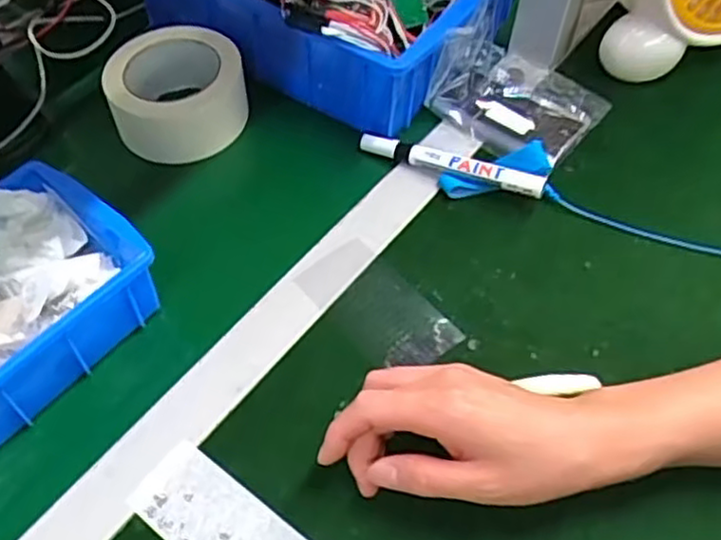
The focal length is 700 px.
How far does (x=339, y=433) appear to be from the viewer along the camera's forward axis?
369mm

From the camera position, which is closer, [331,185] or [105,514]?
[105,514]

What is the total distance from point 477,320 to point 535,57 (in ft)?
0.88

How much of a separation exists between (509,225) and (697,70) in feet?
0.73

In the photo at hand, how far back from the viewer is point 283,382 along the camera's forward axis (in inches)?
17.52

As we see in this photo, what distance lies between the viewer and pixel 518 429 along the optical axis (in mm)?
357

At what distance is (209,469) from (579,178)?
0.35m

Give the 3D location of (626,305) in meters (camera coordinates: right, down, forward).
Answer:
(0.174, 0.023, 0.488)

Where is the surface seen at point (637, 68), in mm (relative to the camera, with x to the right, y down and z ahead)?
(221, -162, 599)

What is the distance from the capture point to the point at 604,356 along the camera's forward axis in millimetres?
462

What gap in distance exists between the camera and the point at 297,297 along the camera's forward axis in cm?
48.1

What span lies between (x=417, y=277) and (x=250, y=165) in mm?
195

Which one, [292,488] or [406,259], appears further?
[406,259]

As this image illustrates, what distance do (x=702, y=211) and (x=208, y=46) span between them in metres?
0.40

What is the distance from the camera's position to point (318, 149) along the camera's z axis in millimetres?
578

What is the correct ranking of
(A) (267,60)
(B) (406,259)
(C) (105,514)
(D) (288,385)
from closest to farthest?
(C) (105,514)
(D) (288,385)
(B) (406,259)
(A) (267,60)

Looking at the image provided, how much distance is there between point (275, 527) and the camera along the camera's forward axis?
0.39m

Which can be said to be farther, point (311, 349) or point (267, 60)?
point (267, 60)

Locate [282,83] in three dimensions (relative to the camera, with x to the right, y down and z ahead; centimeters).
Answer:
(-6.5, -15.4, 57.7)

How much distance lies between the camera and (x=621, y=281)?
1.624 feet

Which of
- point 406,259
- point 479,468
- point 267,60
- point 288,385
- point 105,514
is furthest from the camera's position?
point 267,60

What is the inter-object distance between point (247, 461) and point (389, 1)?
0.35 metres

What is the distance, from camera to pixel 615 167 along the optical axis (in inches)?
22.08
